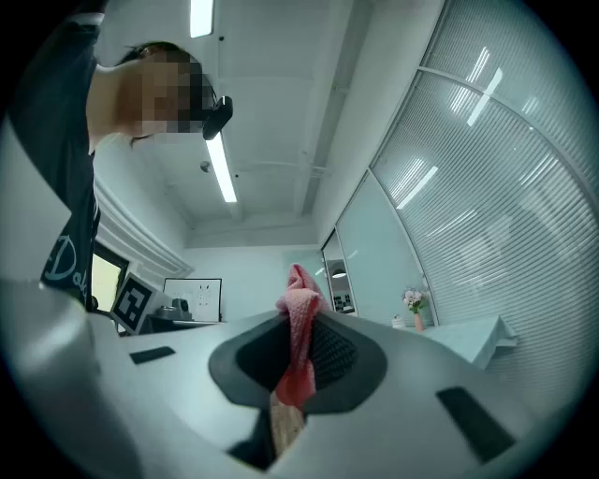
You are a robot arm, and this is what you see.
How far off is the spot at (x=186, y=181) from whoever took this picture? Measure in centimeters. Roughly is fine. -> 220 cm
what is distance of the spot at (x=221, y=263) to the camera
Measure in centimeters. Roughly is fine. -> 271 cm
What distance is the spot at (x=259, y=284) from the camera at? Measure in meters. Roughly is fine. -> 2.58 m
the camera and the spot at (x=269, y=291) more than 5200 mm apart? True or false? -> false
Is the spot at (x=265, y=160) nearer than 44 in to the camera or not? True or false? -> false
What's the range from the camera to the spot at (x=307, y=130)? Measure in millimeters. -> 1884 mm
